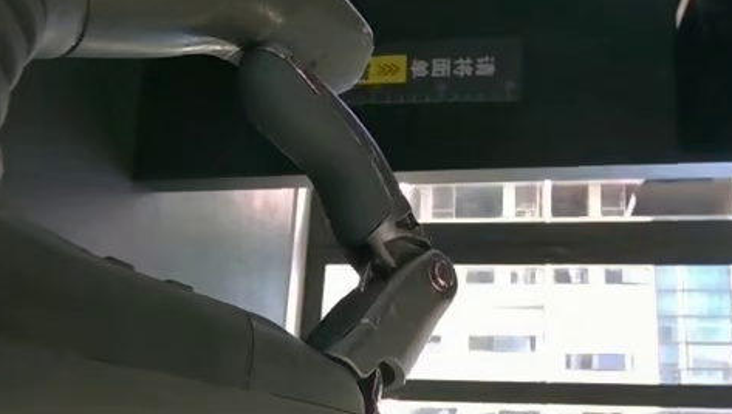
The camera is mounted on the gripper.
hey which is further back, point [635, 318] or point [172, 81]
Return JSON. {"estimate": "point [635, 318]"}
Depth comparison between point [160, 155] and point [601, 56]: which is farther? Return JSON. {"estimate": "point [160, 155]"}
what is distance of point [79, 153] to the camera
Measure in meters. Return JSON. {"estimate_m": 0.456}
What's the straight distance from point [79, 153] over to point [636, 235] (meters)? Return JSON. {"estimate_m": 1.891}
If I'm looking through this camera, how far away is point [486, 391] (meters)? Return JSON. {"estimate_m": 2.140}
